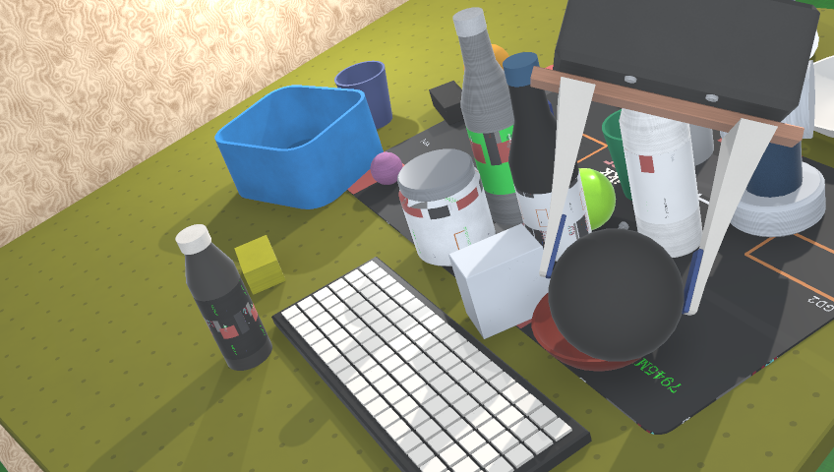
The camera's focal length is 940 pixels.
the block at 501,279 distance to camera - 33.1 in
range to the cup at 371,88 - 49.3 in
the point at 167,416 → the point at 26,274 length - 17.0 in
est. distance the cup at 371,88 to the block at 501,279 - 19.4 in
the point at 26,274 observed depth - 48.0 in
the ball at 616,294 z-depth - 14.7 in
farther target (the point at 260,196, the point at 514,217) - the point at 260,196
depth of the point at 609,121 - 38.3 in
